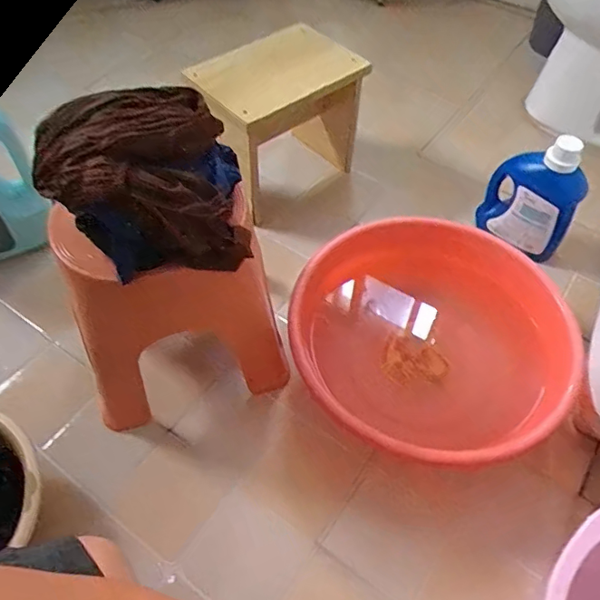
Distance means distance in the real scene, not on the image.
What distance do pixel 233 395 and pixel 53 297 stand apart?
386 mm

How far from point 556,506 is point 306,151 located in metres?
0.85

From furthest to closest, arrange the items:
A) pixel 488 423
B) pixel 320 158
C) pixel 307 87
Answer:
pixel 320 158
pixel 307 87
pixel 488 423

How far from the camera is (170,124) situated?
0.63 meters

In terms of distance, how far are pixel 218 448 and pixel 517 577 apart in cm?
53.0

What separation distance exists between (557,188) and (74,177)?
85.5cm

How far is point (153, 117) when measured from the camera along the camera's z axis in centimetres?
60.6

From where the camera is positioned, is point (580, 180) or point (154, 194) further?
point (580, 180)

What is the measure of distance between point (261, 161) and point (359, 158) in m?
0.29

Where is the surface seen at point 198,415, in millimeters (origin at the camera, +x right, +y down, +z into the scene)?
(-172, 197, 903)

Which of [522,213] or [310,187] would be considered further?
[310,187]

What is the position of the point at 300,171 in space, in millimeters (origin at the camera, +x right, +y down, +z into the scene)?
(1, -300, 1241)

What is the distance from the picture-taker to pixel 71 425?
884 millimetres

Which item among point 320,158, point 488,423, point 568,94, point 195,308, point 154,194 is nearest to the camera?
point 154,194

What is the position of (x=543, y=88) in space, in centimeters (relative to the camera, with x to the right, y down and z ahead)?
(64.2, -55.8, 140.0)

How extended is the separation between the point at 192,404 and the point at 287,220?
0.64m

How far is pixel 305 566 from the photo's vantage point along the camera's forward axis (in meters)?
0.80

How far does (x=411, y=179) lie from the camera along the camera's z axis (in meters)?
1.38

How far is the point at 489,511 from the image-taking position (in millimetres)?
903

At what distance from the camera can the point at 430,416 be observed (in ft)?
2.96

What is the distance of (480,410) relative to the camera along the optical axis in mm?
911

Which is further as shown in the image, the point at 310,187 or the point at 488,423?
the point at 310,187

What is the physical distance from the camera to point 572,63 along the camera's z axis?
133.4cm
